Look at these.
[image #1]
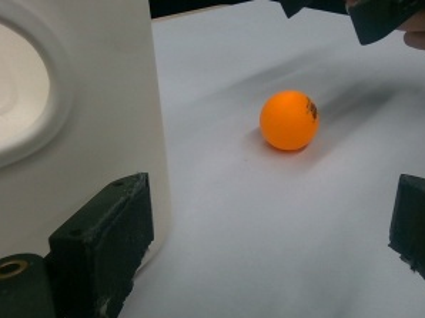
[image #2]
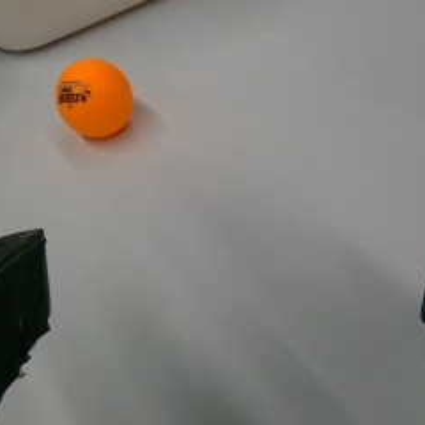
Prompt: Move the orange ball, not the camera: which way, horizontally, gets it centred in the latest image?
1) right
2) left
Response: 1) right

